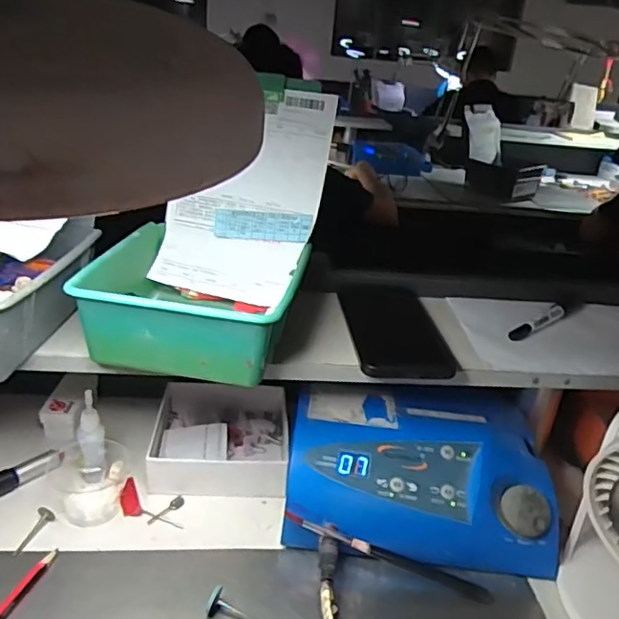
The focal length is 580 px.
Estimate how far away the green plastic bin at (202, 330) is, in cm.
49.6
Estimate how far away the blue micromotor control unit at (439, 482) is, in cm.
52.1
